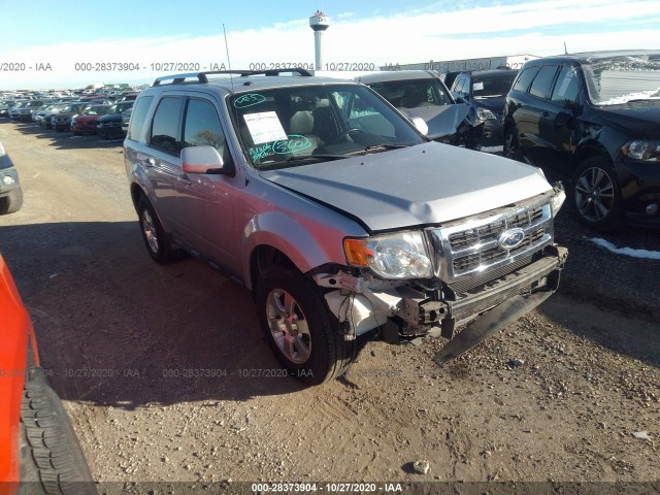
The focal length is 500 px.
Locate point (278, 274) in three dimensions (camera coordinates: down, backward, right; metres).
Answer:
(0.17, -3.09, -0.32)

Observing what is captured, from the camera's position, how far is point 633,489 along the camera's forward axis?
2381mm

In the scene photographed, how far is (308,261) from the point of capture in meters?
2.85

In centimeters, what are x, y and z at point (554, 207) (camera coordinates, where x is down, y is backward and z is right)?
(-26, -333, 149)

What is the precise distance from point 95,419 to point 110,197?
706 centimetres

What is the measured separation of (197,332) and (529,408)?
99.8 inches

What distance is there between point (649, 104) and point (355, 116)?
365cm

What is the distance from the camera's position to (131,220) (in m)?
7.63

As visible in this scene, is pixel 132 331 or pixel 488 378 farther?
pixel 132 331

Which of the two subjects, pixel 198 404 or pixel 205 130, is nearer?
pixel 198 404

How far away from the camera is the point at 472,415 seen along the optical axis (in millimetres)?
2959

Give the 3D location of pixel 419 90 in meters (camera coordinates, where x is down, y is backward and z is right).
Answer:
(-2.85, -9.05, 1.62)

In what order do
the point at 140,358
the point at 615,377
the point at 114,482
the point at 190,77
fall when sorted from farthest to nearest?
the point at 190,77 → the point at 140,358 → the point at 615,377 → the point at 114,482

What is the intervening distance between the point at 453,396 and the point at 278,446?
1.12 metres

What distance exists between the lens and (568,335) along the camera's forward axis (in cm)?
367

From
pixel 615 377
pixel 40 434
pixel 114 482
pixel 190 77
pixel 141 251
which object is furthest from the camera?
pixel 141 251

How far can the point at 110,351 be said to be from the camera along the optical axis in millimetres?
3883

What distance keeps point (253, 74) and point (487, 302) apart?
3.34 m

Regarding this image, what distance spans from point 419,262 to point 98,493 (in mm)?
1965

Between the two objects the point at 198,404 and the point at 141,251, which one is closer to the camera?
the point at 198,404

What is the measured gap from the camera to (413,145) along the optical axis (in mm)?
3971

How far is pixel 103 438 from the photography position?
2967 millimetres

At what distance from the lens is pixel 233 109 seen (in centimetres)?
372
